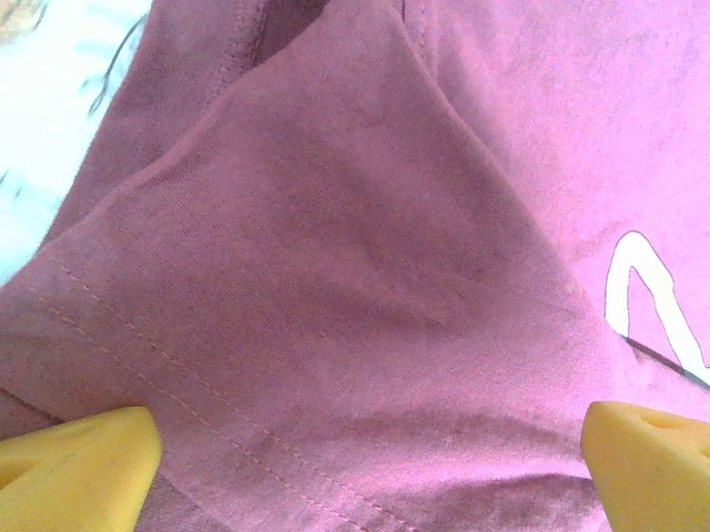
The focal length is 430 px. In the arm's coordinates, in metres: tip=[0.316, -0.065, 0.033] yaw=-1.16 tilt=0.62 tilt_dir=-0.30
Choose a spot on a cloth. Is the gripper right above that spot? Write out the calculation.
Cloth: pixel (300, 265)
Going straight down, the gripper lands at: (349, 411)
Gap right in the image ≈ -0.010 m
Gap up in the image ≈ 0.036 m
Image right, in the arm's axes = (cos(yaw), sin(yaw)) = (cos(-1.16), sin(-1.16)) = (0.399, -0.917)
Image up, in the arm's axes = (-sin(yaw), cos(yaw)) = (0.917, 0.399)
Move = gap right × image right + gap up × image up = -0.010 × (0.399, -0.917) + 0.036 × (0.917, 0.399) = (0.029, 0.024) m
New position = tip + move = (0.316, -0.065) + (0.029, 0.024) = (0.345, -0.041) m
Length of the move = √(0.029² + 0.024²) = 0.038 m
Lined up (within 0.02 m)? 0.038 ≥ 0.02, so no
